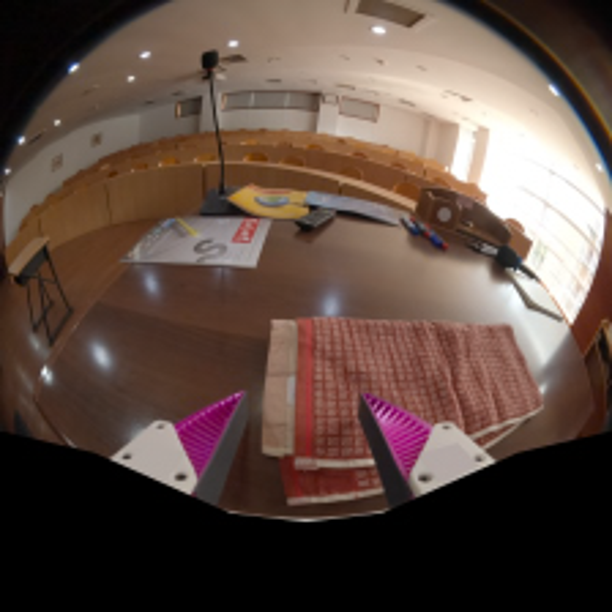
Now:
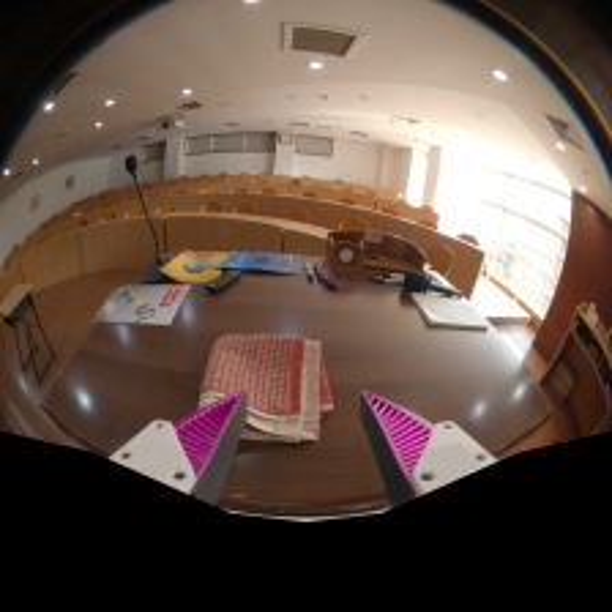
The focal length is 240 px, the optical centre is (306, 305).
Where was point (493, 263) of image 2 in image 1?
[531, 254]
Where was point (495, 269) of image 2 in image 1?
[533, 260]
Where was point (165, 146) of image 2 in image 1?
[201, 101]
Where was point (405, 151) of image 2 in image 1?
[452, 127]
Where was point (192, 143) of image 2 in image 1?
[231, 99]
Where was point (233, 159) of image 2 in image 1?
[274, 116]
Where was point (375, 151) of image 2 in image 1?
[421, 122]
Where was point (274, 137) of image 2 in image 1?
[318, 98]
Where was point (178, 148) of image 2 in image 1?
[216, 103]
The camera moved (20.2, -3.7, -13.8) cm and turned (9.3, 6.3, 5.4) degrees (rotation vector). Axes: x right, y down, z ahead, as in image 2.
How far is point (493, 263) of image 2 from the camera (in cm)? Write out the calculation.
Same point in image 1: (531, 254)
Lens distortion: too large to triangulate
Estimated depth ≈ 380.3 cm
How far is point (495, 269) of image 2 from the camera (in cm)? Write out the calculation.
Same point in image 1: (533, 260)
Lens distortion: too large to triangulate
Estimated depth ≈ 374.6 cm
